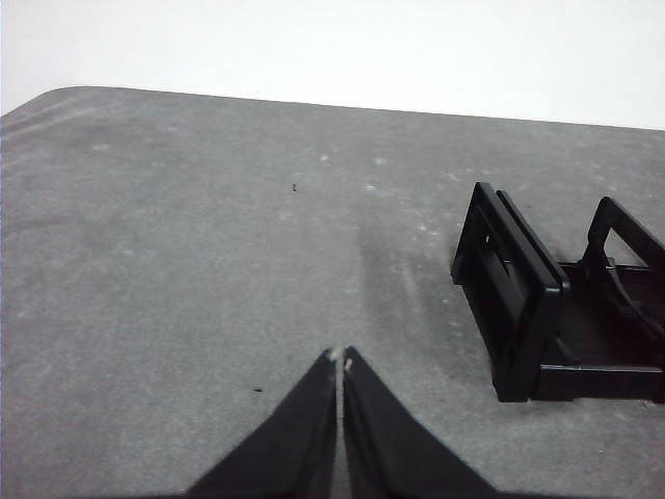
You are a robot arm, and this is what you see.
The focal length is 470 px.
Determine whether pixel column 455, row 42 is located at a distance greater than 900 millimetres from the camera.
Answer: No
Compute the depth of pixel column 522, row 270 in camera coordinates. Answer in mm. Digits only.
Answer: 248
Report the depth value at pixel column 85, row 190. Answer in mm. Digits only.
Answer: 428
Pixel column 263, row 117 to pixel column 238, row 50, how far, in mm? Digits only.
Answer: 113
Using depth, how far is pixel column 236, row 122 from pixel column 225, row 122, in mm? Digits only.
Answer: 13
